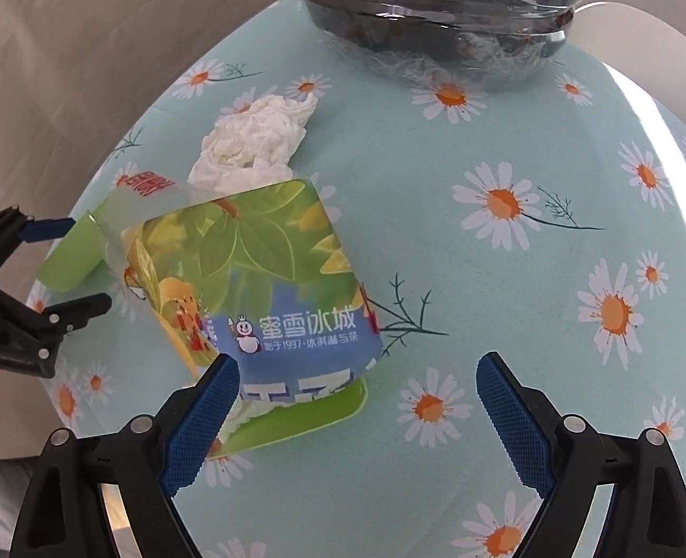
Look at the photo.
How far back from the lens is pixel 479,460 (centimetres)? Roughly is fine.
15cm.
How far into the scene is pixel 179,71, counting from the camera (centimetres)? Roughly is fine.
44cm.
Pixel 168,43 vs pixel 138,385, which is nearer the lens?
Pixel 138,385.
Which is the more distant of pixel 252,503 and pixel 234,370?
Pixel 252,503.
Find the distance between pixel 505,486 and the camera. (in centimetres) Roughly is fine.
14cm.
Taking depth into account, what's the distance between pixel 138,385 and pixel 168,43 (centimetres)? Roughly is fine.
53cm.
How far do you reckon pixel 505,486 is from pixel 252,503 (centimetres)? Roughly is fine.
15cm.
